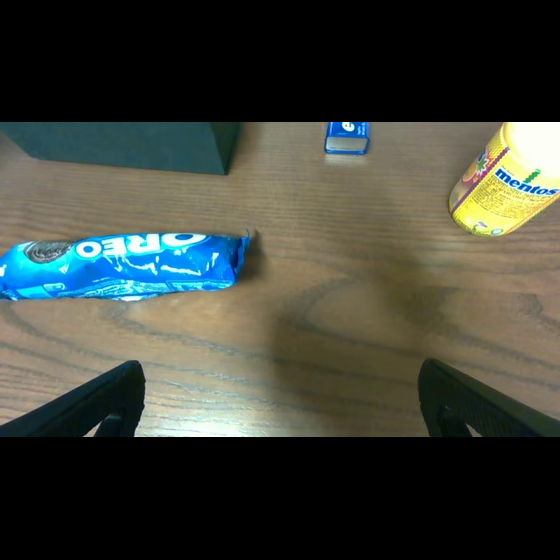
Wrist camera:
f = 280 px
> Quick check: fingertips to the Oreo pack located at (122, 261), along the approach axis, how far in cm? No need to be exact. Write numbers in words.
Ten centimetres
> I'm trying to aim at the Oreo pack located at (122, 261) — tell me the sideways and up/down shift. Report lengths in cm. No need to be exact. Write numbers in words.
Left: ten centimetres / up: one centimetre
